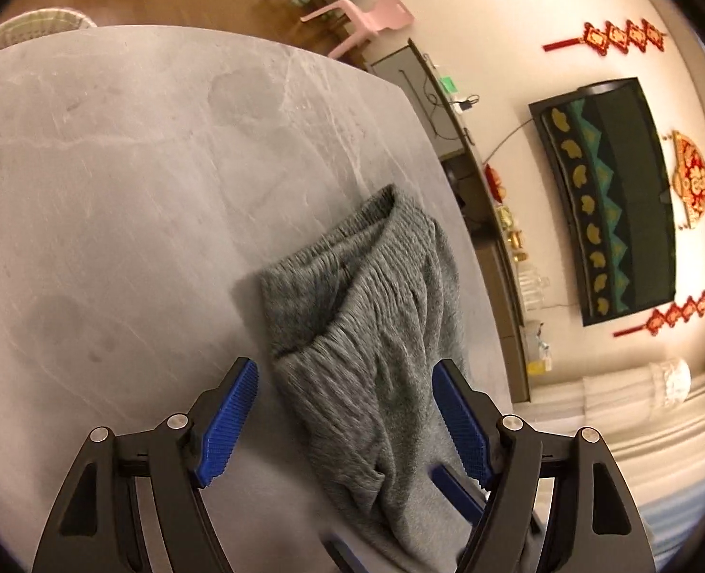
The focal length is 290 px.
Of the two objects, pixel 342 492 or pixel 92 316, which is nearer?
pixel 92 316

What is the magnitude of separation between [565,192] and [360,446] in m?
1.835

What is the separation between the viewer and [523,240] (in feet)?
5.411

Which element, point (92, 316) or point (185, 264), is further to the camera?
point (185, 264)

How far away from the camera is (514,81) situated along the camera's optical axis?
3.977 feet

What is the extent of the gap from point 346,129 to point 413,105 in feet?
4.304

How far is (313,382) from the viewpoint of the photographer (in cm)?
12.9

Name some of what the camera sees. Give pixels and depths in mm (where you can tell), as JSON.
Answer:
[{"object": "grey table", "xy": [107, 182], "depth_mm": 90}, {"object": "low cabinet", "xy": [484, 215], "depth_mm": 1594}, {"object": "wicker basket", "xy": [36, 20]}, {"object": "dark screen", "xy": [608, 196]}, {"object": "pink chair", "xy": [370, 20]}]

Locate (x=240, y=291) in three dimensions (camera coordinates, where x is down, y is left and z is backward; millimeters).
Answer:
(2, 57, -143)

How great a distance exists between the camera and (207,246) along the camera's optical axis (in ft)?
0.432

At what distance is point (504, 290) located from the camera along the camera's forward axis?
1.512 meters

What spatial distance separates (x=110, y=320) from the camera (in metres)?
0.087

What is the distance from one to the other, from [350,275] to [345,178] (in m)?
0.116

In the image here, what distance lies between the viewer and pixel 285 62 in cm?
21.0

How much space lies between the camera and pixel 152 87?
106 millimetres

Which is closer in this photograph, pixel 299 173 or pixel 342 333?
pixel 342 333

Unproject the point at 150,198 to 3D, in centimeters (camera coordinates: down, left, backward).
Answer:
(-4.0, 9.3, -10.9)

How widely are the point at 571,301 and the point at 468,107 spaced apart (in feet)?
4.657
